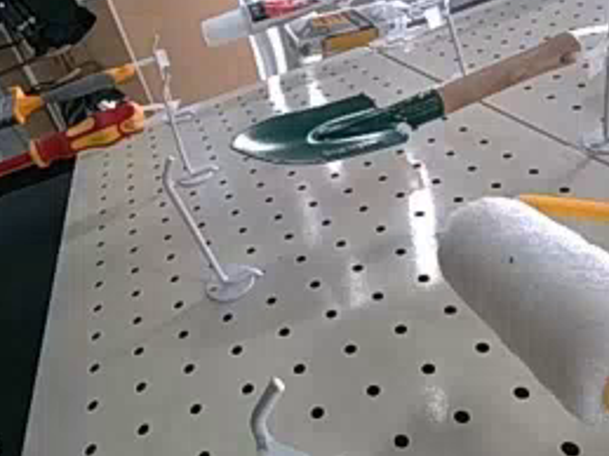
Estimate how far the point at (231, 5) lies from the point at (154, 330) in the physical scene. Round it.
=> 339 centimetres
How far would I have to move to get from the point at (271, 400) to the point at (549, 179) in a straight line? Round it.
=> 29 centimetres
Of the two, the point at (271, 400) and the point at (231, 5), which one is farther back?
=> the point at (231, 5)
The point at (476, 410) and the point at (142, 95): distance? Round it.
=> 369 centimetres
Which of the point at (154, 330) and the point at (476, 410) is at the greater distance from the camera?
=> the point at (154, 330)
